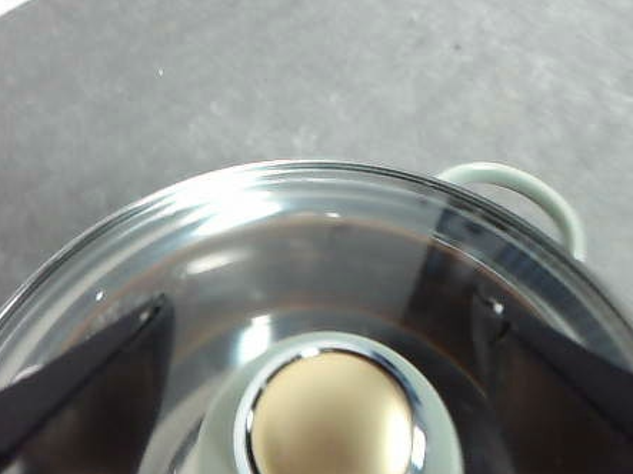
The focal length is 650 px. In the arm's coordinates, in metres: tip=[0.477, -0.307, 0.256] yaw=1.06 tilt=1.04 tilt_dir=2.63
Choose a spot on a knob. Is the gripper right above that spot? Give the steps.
Knob: at (330, 430)
Spot straight below the gripper: (324, 385)
Offset right in the picture ≈ 0.001 m
Offset up in the picture ≈ -0.011 m
Picture right, in the arm's axes = (cos(yaw), sin(yaw)) = (cos(1.06), sin(1.06)) = (0.489, 0.872)
Picture up, in the arm's axes = (-sin(yaw), cos(yaw)) = (-0.872, 0.489)
Move = offset right × picture right + offset up × picture up = 0.001 × (0.489, 0.872) + (-0.011) × (-0.872, 0.489) = (0.010, -0.005) m
Goal = tip + move = (0.477, -0.307) + (0.010, -0.005) = (0.487, -0.312) m
Length of the move = √(0.010² + (-0.005)²) = 0.011 m
Lined up (within 0.02 m)? 0.011 < 0.02, so yes
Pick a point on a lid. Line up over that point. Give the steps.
Lid: at (283, 253)
Spot straight below the gripper: (324, 385)
Offset right in the picture ≈ -0.016 m
Offset up in the picture ≈ 0.082 m
Picture right, in the arm's axes = (cos(yaw), sin(yaw)) = (cos(1.06), sin(1.06)) = (0.489, 0.872)
Picture up, in the arm's axes = (-sin(yaw), cos(yaw)) = (-0.872, 0.489)
Move = offset right × picture right + offset up × picture up = -0.016 × (0.489, 0.872) + 0.082 × (-0.872, 0.489) = (-0.079, 0.026) m
Goal = tip + move = (0.477, -0.307) + (-0.079, 0.026) = (0.398, -0.281) m
Length of the move = √((-0.079)² + 0.026²) = 0.083 m
Already lined up (within 0.02 m)? 0.083 ≥ 0.02, so no
